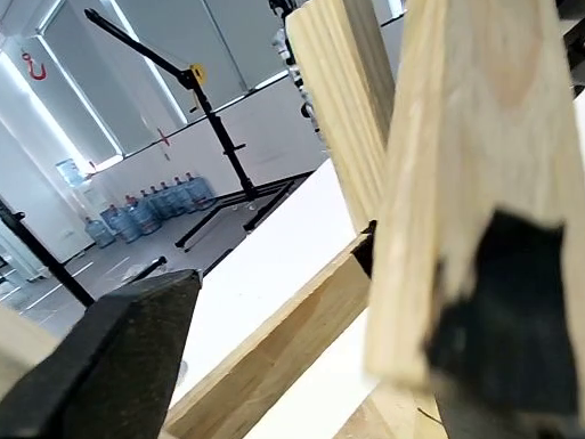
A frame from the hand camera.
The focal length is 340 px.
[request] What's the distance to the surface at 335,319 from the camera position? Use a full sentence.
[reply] The surface at 335,319 sits 132 mm from the camera.
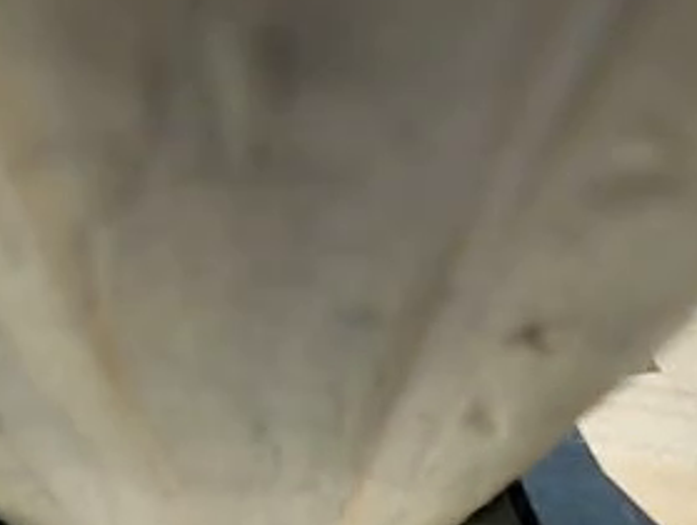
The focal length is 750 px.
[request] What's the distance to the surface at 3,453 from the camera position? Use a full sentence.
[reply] The surface at 3,453 sits 57 mm from the camera.
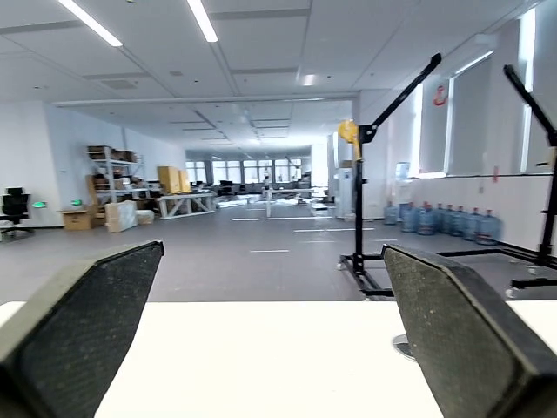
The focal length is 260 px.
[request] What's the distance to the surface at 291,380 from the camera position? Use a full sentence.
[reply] The surface at 291,380 sits 279 mm from the camera.
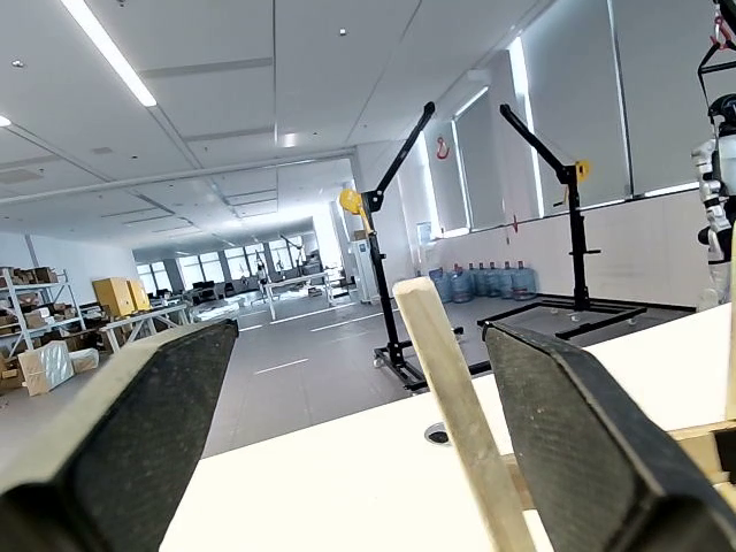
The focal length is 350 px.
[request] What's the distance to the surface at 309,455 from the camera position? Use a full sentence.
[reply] The surface at 309,455 sits 446 mm from the camera.
